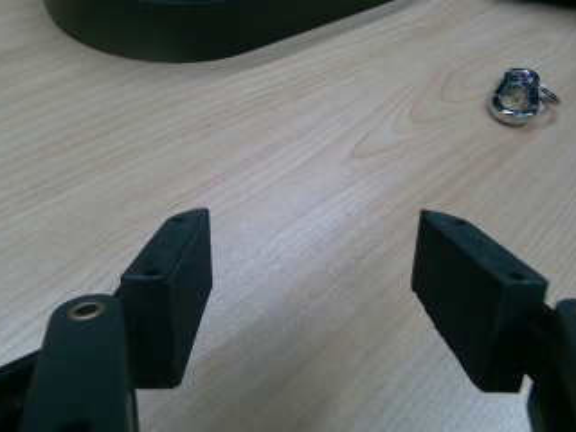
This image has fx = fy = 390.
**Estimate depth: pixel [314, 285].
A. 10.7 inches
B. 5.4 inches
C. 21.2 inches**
B.

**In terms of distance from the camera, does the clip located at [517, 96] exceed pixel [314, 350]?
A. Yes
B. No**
A.

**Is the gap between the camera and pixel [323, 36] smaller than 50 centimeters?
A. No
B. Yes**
B.

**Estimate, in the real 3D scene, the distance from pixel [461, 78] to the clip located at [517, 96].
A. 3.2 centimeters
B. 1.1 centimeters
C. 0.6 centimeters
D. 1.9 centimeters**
A.

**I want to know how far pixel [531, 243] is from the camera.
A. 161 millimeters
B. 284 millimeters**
A.

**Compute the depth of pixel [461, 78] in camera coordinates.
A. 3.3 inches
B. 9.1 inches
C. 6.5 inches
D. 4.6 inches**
B.

